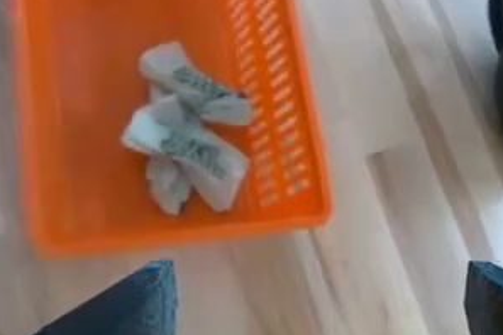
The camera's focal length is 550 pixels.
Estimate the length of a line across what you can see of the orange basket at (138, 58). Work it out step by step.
Physical span ≈ 11.2 cm
Opposite edges: (17, 71), (300, 41)
Apparent span = √((300 − 17)² + (71 − 41)²) = 285 px
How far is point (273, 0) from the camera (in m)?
0.246
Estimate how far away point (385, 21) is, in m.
0.330
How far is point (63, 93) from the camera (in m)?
0.249
